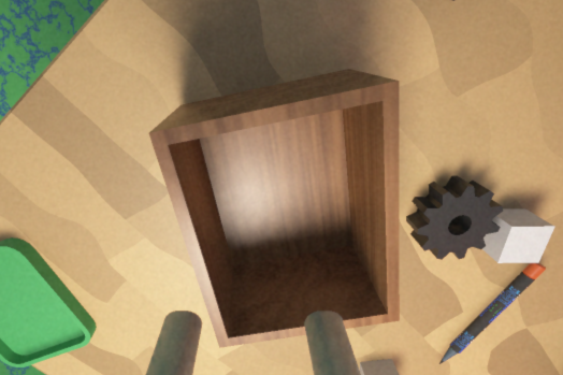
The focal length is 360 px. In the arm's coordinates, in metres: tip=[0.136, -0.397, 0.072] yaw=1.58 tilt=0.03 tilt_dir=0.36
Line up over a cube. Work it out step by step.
Cube: pixel (518, 236)
Going straight down, the gripper lands at: (251, 193)
Offset right in the picture ≈ 0.172 m
Offset up in the picture ≈ -0.022 m
Picture right, in the arm's axes = (cos(yaw), sin(yaw)) = (cos(1.58), sin(1.58)) = (-0.009, 1.000)
Picture up, in the arm's axes = (-sin(yaw), cos(yaw)) = (-1.000, -0.009)
Move = offset right * picture right + offset up * picture up = 0.172 * (-0.009, 1.000) + (-0.022) * (-1.000, -0.009) = (0.020, 0.172) m
Goal = tip + move = (0.136, -0.397) + (0.020, 0.172) = (0.156, -0.225) m
Length of the move = sqrt(0.020^2 + 0.172^2) = 0.173 m
Lined up before moving (within 0.02 m)? 0.173 >= 0.02, so no
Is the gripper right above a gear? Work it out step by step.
Gear: pixel (449, 207)
Going straight down, the gripper lands at: (251, 193)
Offset right in the picture ≈ 0.127 m
Offset up in the picture ≈ -0.004 m
Picture right, in the arm's axes = (cos(yaw), sin(yaw)) = (cos(1.58), sin(1.58)) = (-0.009, 1.000)
Picture up, in the arm's axes = (-sin(yaw), cos(yaw)) = (-1.000, -0.009)
Move = offset right * picture right + offset up * picture up = 0.127 * (-0.009, 1.000) + (-0.004) * (-1.000, -0.009) = (0.003, 0.127) m
Goal = tip + move = (0.136, -0.397) + (0.003, 0.127) = (0.139, -0.270) m
Length of the move = sqrt(0.003^2 + 0.127^2) = 0.127 m
Lined up (within 0.02 m)? 0.127 >= 0.02, so no
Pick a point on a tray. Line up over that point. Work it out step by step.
Tray: pixel (13, 303)
Going straight down, the gripper lands at: (251, 193)
Offset right in the picture ≈ -0.191 m
Offset up in the picture ≈ -0.094 m
Picture right, in the arm's axes = (cos(yaw), sin(yaw)) = (cos(1.58), sin(1.58)) = (-0.009, 1.000)
Picture up, in the arm's axes = (-sin(yaw), cos(yaw)) = (-1.000, -0.009)
Move = offset right * picture right + offset up * picture up = -0.191 * (-0.009, 1.000) + (-0.094) * (-1.000, -0.009) = (0.096, -0.190) m
Goal = tip + move = (0.136, -0.397) + (0.096, -0.190) = (0.232, -0.587) m
Length of the move = sqrt(0.096^2 + (-0.190)^2) = 0.213 m
Lined up before moving (within 0.02 m)? 0.213 >= 0.02, so no
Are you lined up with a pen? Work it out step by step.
Pen: pixel (493, 309)
Going straight down, the gripper lands at: (251, 193)
Offset right in the picture ≈ 0.192 m
Offset up in the picture ≈ -0.098 m
Picture right, in the arm's axes = (cos(yaw), sin(yaw)) = (cos(1.58), sin(1.58)) = (-0.009, 1.000)
Picture up, in the arm's axes = (-sin(yaw), cos(yaw)) = (-1.000, -0.009)
Move = offset right * picture right + offset up * picture up = 0.192 * (-0.009, 1.000) + (-0.098) * (-1.000, -0.009) = (0.096, 0.193) m
Goal = tip + move = (0.136, -0.397) + (0.096, 0.193) = (0.232, -0.204) m
Length of the move = sqrt(0.096^2 + 0.193^2) = 0.216 m
Lined up (within 0.02 m)? 0.216 >= 0.02, so no
